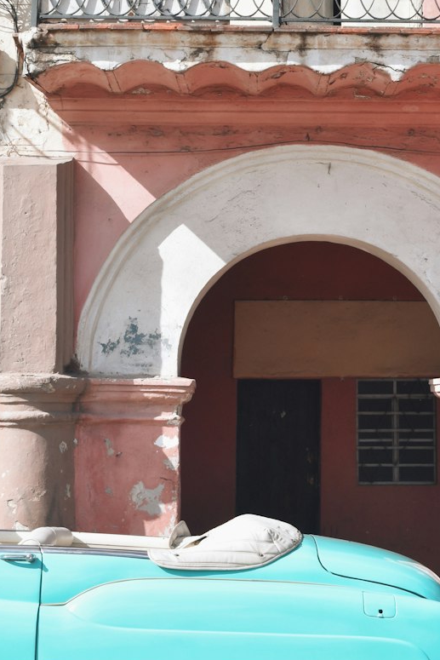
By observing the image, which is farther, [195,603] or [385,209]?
[385,209]

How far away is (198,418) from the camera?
38.1 feet

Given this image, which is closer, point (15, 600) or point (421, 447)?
point (15, 600)

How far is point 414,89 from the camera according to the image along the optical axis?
8305 millimetres

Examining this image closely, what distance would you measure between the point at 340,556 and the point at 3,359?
3.37 meters

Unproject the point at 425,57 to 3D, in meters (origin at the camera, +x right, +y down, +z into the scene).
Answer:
(1.37, -1.81, 7.96)

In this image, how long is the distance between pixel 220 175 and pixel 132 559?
3722mm

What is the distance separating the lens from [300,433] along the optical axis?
11.8 m

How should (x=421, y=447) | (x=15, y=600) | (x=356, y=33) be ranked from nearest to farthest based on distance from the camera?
1. (x=15, y=600)
2. (x=356, y=33)
3. (x=421, y=447)

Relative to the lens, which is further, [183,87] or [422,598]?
[183,87]

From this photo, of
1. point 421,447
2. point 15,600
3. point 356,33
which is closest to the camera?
point 15,600

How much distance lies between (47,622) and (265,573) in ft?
3.23

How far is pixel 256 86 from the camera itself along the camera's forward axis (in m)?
8.21

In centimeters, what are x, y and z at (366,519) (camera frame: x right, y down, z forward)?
(138, 178, 1149)

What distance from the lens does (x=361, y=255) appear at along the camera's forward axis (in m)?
11.6

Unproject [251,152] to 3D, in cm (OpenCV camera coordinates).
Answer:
(22, -127, 863)

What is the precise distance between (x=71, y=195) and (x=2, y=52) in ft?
4.00

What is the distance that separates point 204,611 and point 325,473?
6.19 meters

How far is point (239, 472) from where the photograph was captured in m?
11.8

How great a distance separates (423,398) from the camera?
38.1 ft

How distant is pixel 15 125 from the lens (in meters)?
8.82

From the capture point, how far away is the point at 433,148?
860 cm

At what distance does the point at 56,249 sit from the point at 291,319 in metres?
3.63
